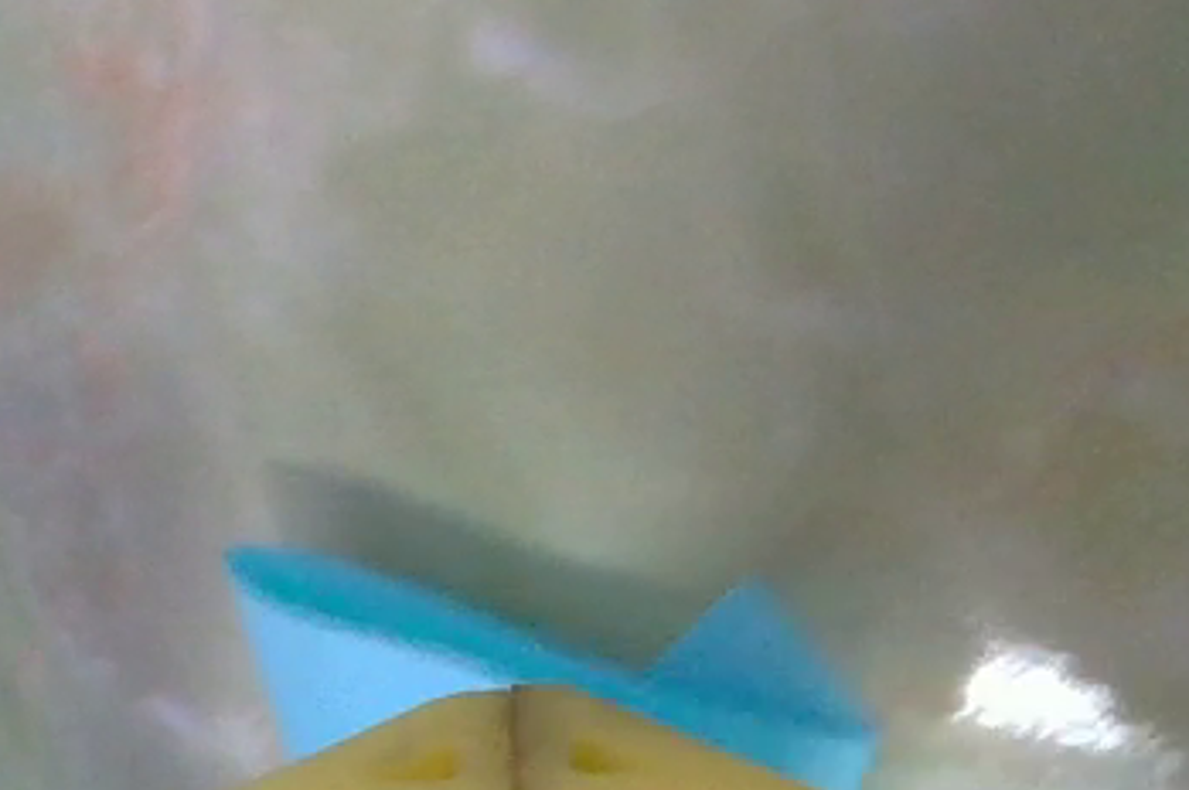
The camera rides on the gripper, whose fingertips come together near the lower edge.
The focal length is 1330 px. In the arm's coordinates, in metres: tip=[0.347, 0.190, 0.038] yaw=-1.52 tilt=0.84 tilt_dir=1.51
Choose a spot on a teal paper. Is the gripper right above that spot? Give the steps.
Teal paper: pixel (356, 645)
Spot straight below the gripper: (749, 599)
Error right in the image: about -0.043 m
Error up in the image: about -0.023 m
Image right, in the arm's axes = (cos(yaw), sin(yaw)) = (cos(-1.52), sin(-1.52)) = (0.051, -0.999)
Image up, in the arm's axes = (-sin(yaw), cos(yaw)) = (0.999, 0.051)
Move = error right * image right + error up * image up = -0.043 * (0.051, -0.999) + (-0.023) * (0.999, 0.051) = (-0.025, 0.042) m
Target = tip + move = (0.347, 0.190) + (-0.025, 0.042) = (0.322, 0.232) m
Distance to move = sqrt((-0.025)^2 + 0.042^2) = 0.049 m
Lined up (within 0.02 m)? 0.049 >= 0.02, so no
